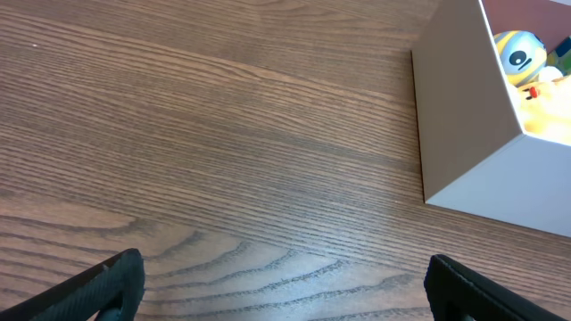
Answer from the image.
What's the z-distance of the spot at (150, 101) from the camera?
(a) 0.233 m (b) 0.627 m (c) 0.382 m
a
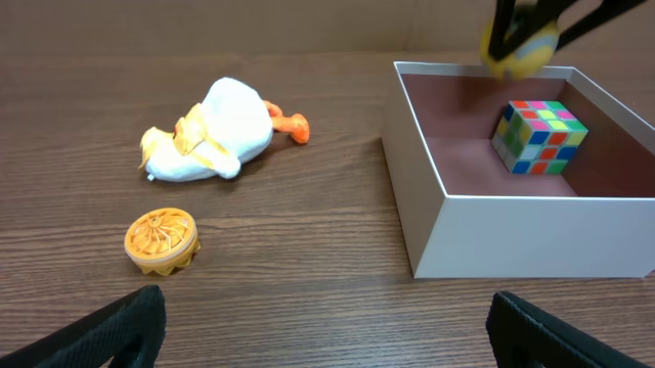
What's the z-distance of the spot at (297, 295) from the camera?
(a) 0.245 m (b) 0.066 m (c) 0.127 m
a
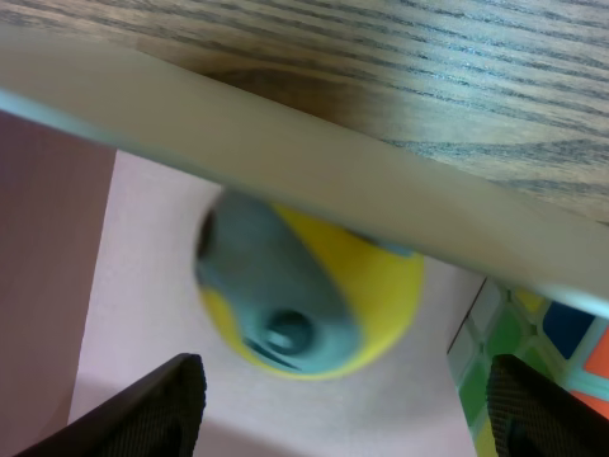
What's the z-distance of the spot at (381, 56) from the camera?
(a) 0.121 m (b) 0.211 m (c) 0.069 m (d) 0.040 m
a
